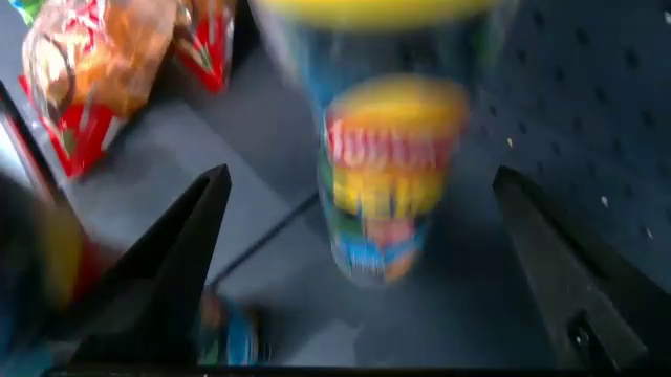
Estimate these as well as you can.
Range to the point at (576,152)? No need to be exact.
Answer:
about 23 centimetres
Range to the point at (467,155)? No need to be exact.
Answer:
about 28 centimetres
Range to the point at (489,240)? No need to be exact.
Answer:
about 24 centimetres
